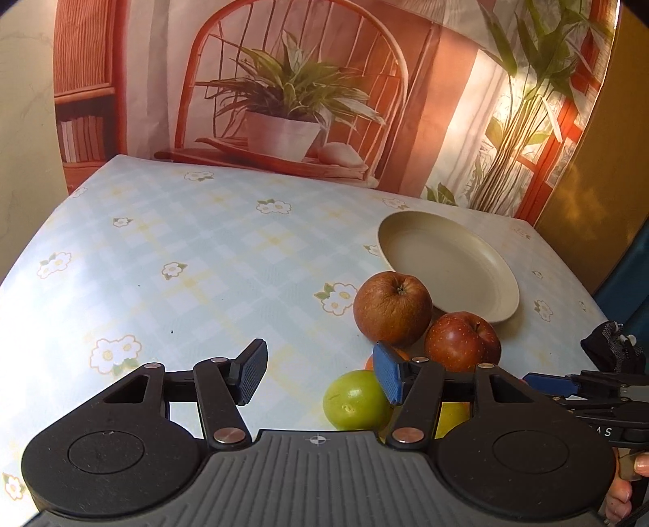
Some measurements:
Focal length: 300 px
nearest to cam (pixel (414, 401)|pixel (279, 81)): Pixel (414, 401).
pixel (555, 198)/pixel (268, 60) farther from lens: Pixel (555, 198).
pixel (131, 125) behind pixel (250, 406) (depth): 0.269 meters.
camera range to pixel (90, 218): 0.295 meters.
